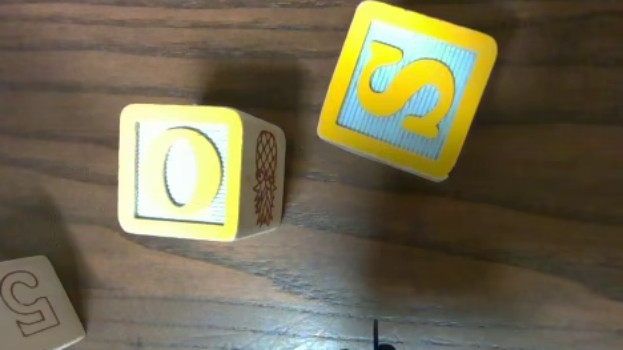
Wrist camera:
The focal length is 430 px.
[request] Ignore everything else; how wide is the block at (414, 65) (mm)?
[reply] Around 29 mm, I'd say.
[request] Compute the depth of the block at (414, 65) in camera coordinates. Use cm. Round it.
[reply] That's 9 cm.
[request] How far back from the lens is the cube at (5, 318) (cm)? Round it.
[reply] Its depth is about 12 cm.
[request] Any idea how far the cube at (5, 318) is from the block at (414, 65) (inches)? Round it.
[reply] My estimate is 5 in.
